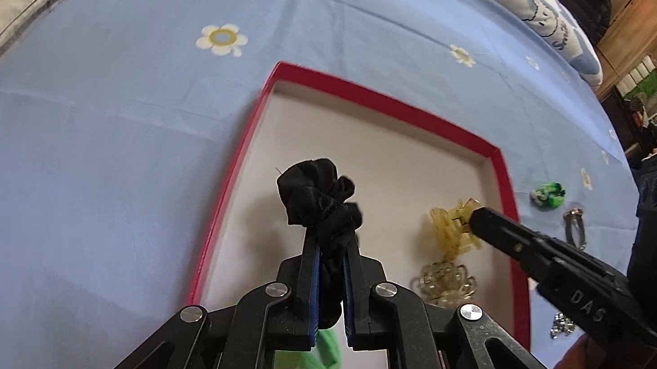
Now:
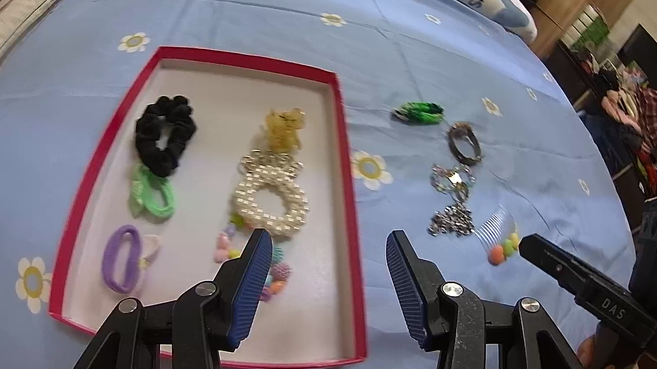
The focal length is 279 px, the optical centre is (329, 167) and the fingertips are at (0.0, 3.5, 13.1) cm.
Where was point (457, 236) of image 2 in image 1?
[565, 335]
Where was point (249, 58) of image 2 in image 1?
[396, 104]
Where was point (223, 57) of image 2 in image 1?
[361, 95]
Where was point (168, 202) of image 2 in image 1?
[332, 353]
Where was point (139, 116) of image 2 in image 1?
[252, 183]
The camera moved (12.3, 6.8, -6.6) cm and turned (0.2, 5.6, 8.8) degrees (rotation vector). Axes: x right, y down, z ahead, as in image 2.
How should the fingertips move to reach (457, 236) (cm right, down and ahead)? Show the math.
In image 1: (565, 335)
Lens distortion: too large to triangulate
Depth ~ 25.9 cm
Right of the camera ~ 13.1 cm
Down from the camera ~ 7.1 cm
Offset = (right, down, depth) - fingertips = (13.1, 7.1, 25.9) - (0.0, 3.5, 13.1) = (13.1, 3.6, 12.8) cm
Would the fingertips close on that exact spot? no
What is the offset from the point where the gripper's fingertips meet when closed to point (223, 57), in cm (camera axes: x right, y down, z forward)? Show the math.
In image 1: (361, 95)
Lens distortion: too large to triangulate
Depth ~ 27.6 cm
Right of the camera ~ -11.8 cm
Down from the camera ~ -12.2 cm
Offset = (right, down, depth) - fingertips = (-11.8, -12.2, 27.6) - (0.0, 3.5, 13.1) = (-11.8, -15.7, 14.5) cm
Would the fingertips close on that exact spot? no
